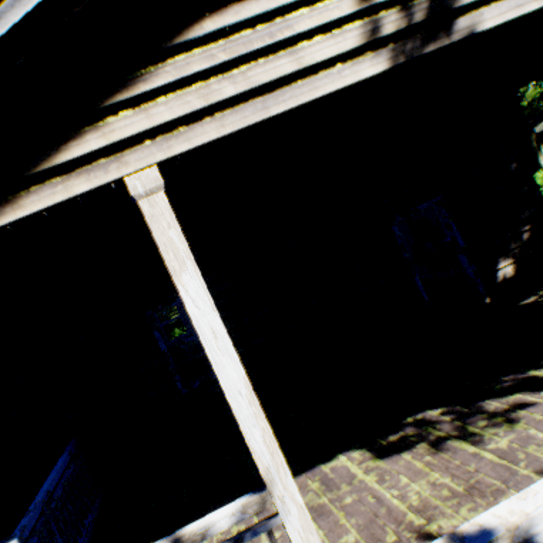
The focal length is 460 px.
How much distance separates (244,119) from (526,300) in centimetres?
727

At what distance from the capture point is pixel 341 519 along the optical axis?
4421mm

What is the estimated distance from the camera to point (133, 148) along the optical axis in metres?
3.10

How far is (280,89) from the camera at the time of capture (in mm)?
3400

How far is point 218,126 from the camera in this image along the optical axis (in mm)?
3262

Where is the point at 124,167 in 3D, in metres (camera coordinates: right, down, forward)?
(-1.04, -0.71, 3.07)

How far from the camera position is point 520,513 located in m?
3.60

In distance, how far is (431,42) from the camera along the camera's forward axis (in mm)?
3737

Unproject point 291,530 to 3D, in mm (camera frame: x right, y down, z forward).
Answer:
(115, 1835, 3193)

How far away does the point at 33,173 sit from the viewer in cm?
291

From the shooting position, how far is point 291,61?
11.3 feet

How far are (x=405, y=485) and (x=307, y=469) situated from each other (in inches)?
54.9

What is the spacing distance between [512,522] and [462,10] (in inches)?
153

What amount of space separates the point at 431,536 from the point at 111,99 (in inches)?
164

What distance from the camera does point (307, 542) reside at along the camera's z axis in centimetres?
322

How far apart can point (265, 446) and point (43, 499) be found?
3.62 metres

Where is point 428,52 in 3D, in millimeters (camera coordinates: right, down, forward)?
(1150, -1661, 3725)
